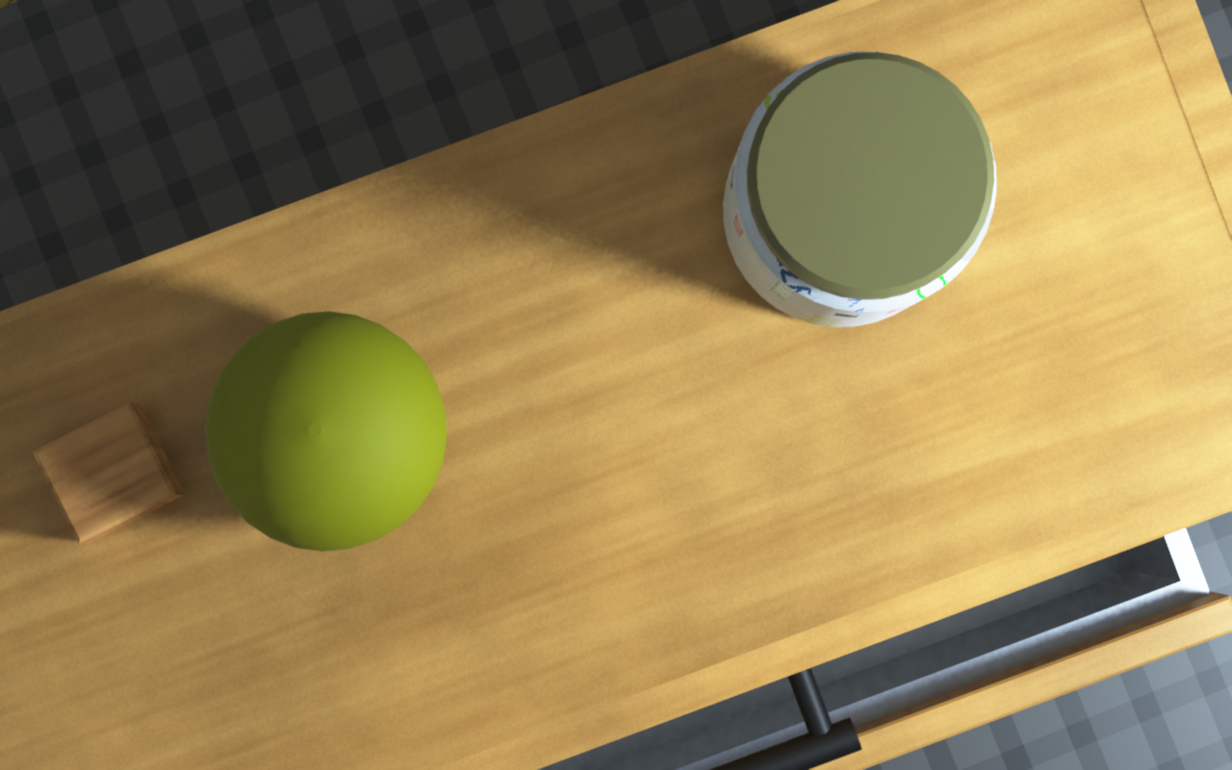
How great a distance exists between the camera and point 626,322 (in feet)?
2.866

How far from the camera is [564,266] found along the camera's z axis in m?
0.874

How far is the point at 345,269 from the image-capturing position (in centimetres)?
87.4

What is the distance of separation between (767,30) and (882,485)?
0.136 metres

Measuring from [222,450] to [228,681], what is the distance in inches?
3.35

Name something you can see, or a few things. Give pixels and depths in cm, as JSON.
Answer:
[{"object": "jar", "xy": [859, 189], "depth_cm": 76.1}, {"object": "ball", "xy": [325, 431], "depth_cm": 80.6}]

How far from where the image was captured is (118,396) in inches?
34.37

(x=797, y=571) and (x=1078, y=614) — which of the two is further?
(x=1078, y=614)

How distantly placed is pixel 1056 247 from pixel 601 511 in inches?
6.00

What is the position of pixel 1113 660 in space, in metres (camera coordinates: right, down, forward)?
(0.171, 0.095, 1.039)

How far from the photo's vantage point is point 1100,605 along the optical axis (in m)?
1.082

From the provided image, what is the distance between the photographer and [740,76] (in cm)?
87.5

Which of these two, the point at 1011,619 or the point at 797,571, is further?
the point at 1011,619

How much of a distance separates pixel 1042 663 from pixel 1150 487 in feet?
0.606

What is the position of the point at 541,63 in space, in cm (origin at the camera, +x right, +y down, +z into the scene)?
(-3.0, -12.7, 119.5)

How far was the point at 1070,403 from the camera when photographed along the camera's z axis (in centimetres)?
87.3

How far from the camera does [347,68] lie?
1.195m
